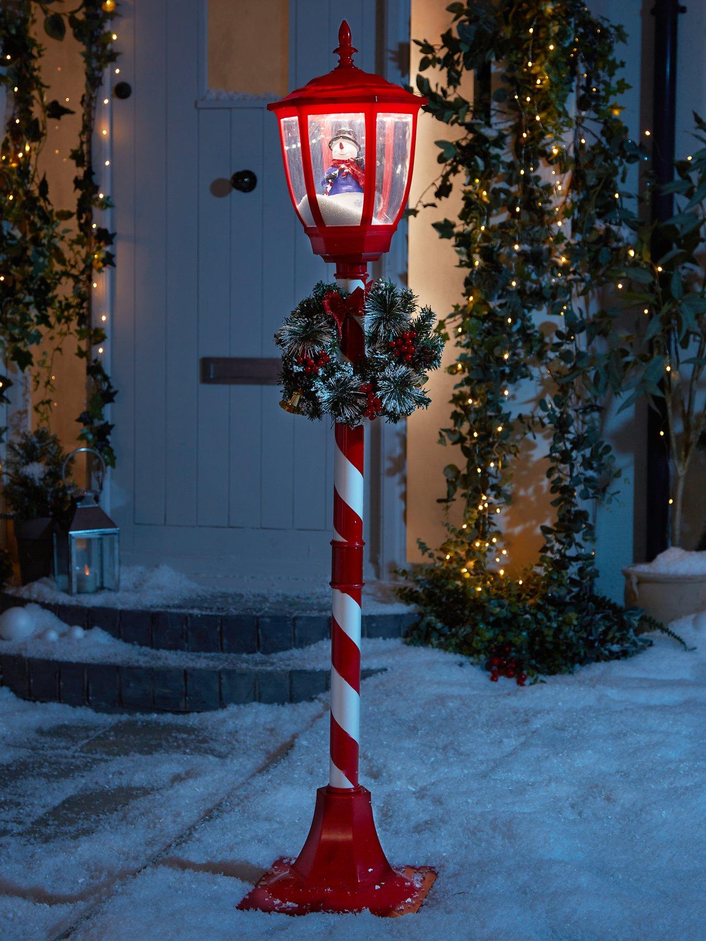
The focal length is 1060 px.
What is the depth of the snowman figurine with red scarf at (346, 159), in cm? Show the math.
Opposite edges: (339, 129), (345, 193)
True span ≈ 14.9 cm
Apparent span = √((345 - 339)² + (193 - 129)²) = 64 px
Distance = focal length × true span / apparent span = 1060 × 14.9 / 64 = 246.8 cm
